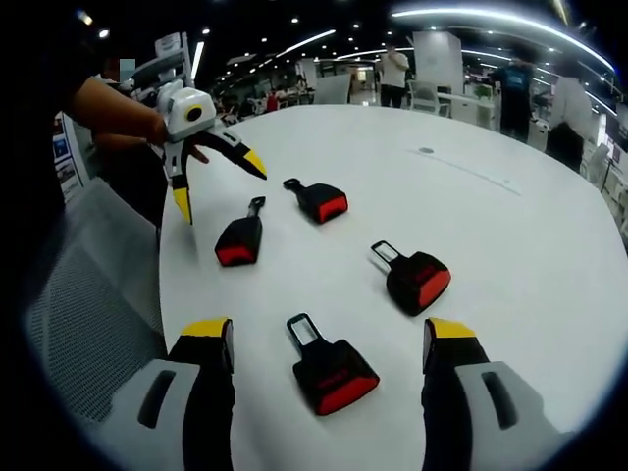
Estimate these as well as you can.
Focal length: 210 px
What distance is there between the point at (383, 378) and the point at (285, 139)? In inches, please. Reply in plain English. The 3D distance between the point at (383, 378) and the point at (285, 139) comes to 30.5 inches.
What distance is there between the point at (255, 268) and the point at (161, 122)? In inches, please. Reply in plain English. The 3D distance between the point at (255, 268) and the point at (161, 122) comes to 10.6 inches.
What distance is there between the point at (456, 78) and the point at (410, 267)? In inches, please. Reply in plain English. The 3D distance between the point at (456, 78) and the point at (410, 267) comes to 208.2 inches.
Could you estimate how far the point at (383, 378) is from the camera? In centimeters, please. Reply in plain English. The camera sees the point at (383, 378) at a depth of 13.1 centimeters.
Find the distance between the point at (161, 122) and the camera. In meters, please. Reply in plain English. In this image, the depth of the point at (161, 122) is roughly 0.212 meters.
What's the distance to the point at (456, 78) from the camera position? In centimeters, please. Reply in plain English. The point at (456, 78) lies at roughly 287.8 centimeters from the camera.
